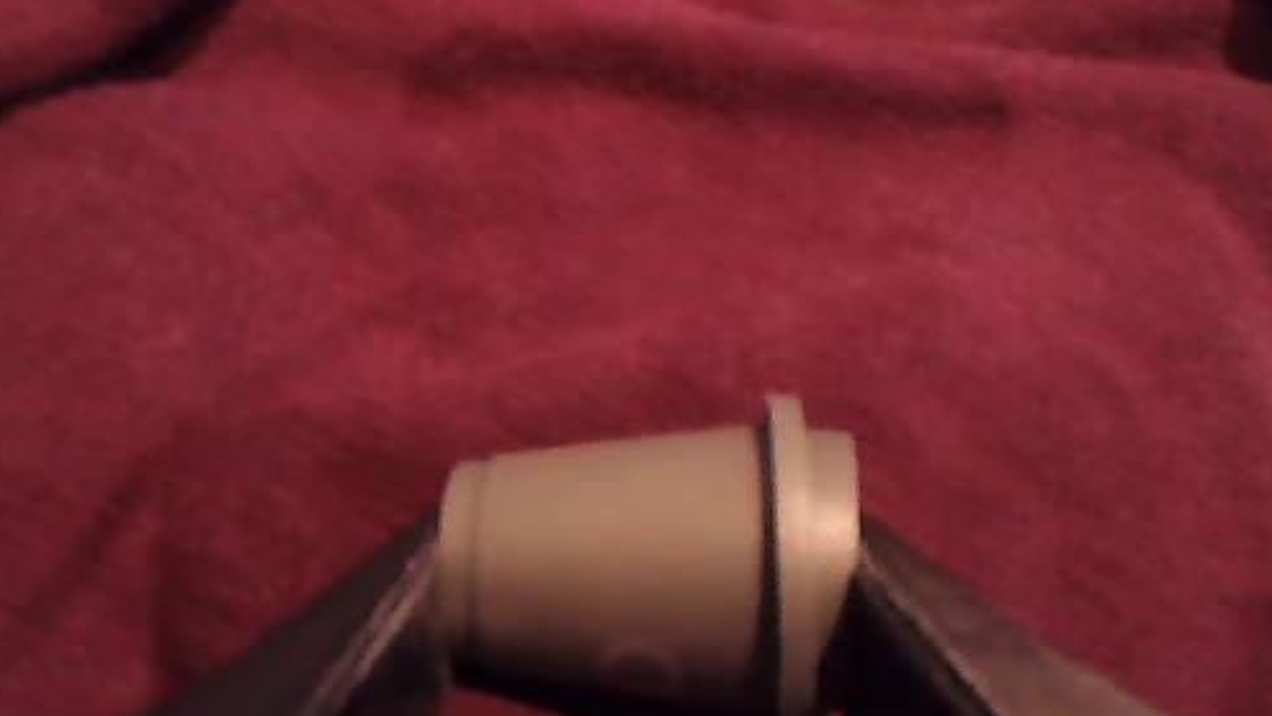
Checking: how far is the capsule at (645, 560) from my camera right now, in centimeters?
11.3 centimeters.
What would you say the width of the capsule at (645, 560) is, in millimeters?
Roughly 26 millimeters.
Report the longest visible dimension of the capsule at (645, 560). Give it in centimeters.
It's about 4.2 centimeters long.
